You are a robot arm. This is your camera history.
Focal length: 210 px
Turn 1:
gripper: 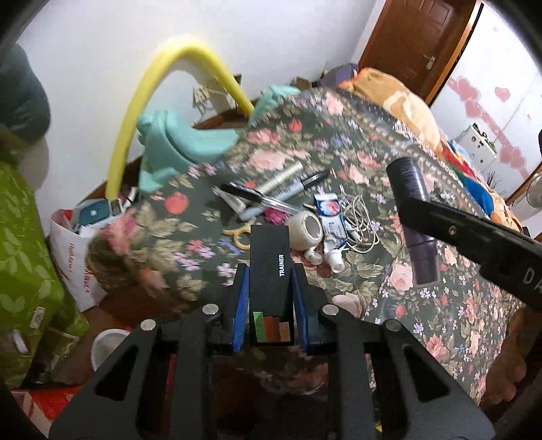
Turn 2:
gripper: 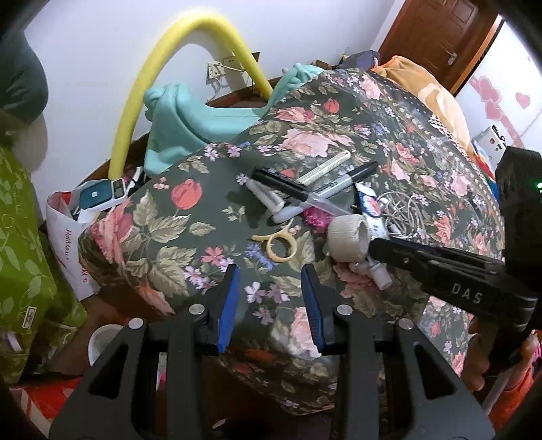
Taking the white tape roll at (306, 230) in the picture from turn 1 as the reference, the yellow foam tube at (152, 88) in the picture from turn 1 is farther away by 325 mm.
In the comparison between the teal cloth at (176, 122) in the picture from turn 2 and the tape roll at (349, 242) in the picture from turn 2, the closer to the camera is the tape roll.
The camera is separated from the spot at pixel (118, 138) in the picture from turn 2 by 538 mm.
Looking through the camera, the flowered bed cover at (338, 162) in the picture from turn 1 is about 312 mm away.
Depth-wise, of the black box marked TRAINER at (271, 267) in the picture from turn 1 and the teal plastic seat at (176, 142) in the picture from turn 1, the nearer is the black box marked TRAINER.
